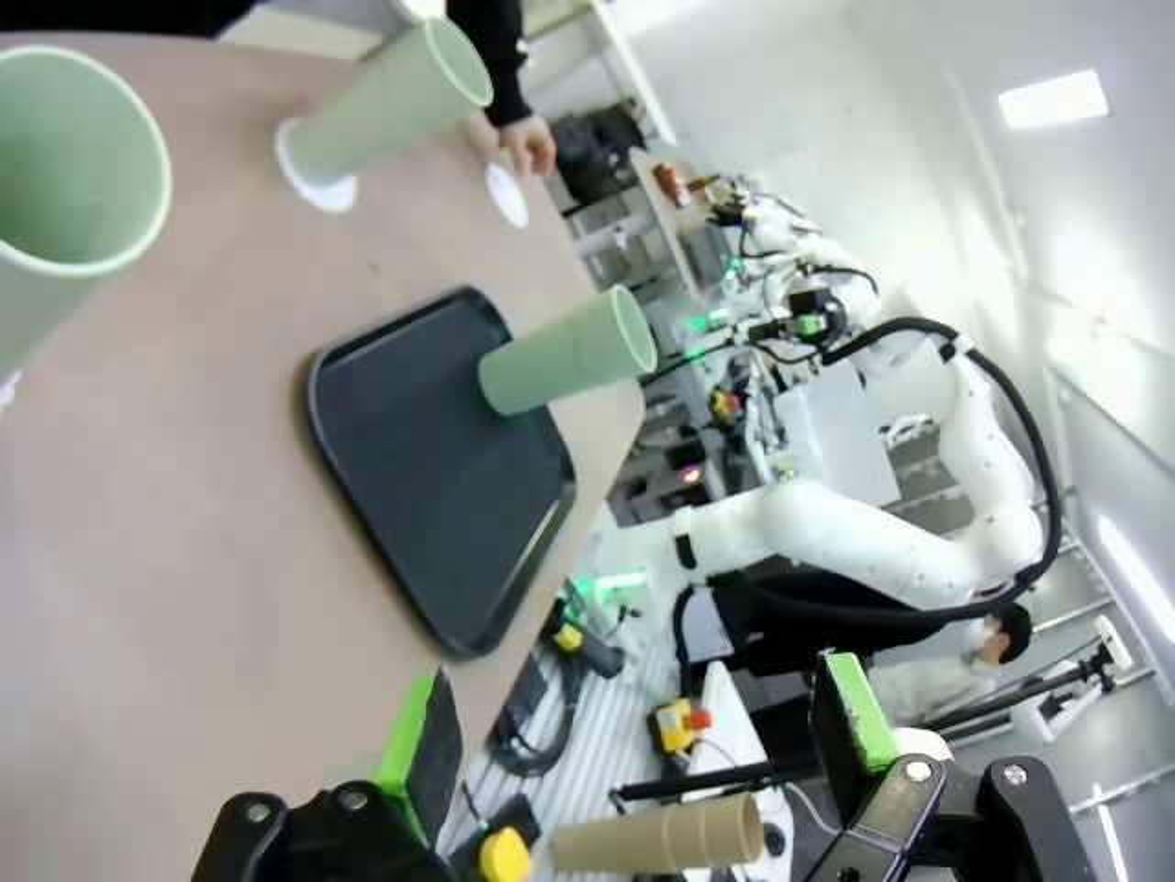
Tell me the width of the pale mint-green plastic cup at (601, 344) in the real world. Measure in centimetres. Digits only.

6.9

